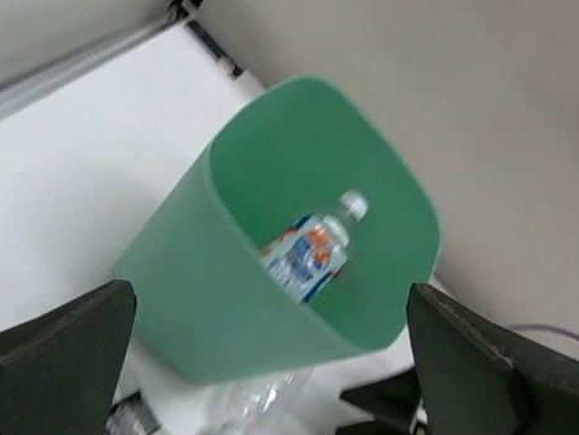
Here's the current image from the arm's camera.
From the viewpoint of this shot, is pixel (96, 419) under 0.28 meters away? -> Yes
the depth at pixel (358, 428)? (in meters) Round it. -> 0.57 meters
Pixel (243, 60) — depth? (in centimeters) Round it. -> 79 centimeters
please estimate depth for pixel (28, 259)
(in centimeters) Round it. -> 48 centimeters
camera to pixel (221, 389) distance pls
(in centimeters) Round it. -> 54 centimeters
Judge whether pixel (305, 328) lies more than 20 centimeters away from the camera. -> Yes
